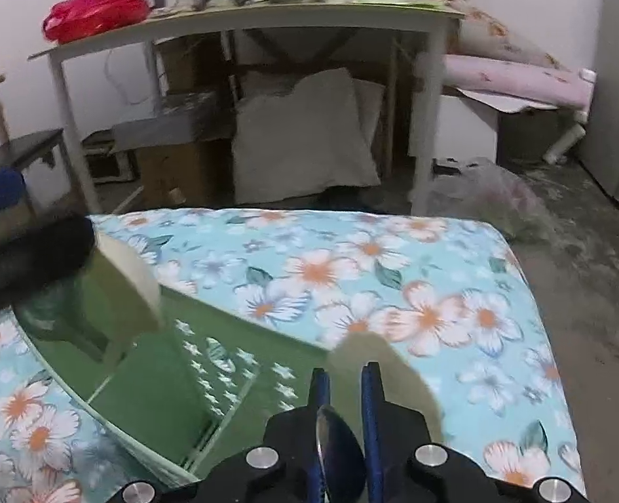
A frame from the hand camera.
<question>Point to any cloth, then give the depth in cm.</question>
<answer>(412,269), 35.7 cm</answer>
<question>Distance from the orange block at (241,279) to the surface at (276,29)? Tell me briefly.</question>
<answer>I don't see the orange block anywhere in the frame.</answer>
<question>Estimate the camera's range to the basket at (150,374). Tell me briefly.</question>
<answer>Its depth is about 19.0 cm.</answer>
